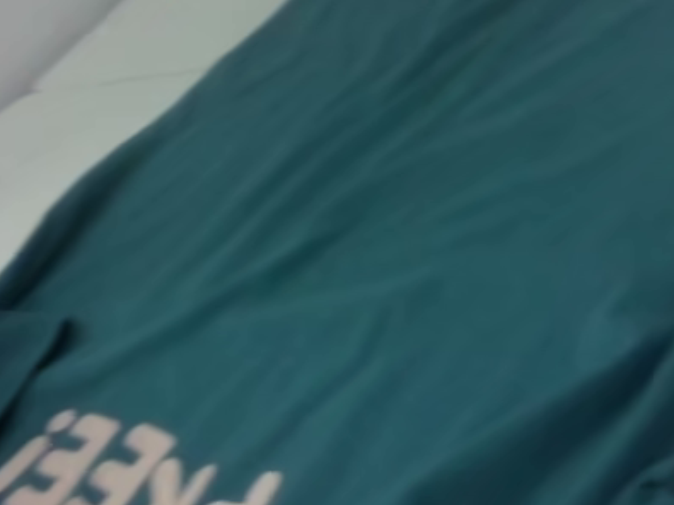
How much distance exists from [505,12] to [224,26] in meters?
0.305

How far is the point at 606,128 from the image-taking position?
0.443 metres

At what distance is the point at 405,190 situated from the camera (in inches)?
19.14

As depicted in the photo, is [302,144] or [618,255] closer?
[618,255]

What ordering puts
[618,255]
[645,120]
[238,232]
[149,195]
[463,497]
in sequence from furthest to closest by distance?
[149,195] > [238,232] > [645,120] > [618,255] > [463,497]

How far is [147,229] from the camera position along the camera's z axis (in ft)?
1.959

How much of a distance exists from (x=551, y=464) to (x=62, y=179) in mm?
517

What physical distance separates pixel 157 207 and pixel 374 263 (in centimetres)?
20.4

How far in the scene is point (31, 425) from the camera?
495mm

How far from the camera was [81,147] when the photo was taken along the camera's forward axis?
0.775 m

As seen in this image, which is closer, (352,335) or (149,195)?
(352,335)

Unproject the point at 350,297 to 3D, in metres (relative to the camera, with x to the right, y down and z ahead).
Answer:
(0.006, 0.019, 0.441)

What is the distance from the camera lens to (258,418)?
16.17 inches

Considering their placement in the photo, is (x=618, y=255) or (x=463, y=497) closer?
(x=463, y=497)

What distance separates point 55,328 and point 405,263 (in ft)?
0.673

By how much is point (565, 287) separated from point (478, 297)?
0.118 ft

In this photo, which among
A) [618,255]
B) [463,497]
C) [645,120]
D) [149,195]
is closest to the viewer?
[463,497]

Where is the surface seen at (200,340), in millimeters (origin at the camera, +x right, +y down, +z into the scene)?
(-63, 40, 477)

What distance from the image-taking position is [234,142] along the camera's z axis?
24.78 inches

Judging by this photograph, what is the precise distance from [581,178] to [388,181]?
4.21 inches

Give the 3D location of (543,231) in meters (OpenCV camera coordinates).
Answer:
(0.082, -0.008, 0.409)

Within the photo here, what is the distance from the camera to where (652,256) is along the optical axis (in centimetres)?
36.5

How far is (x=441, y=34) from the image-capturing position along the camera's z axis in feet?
1.965
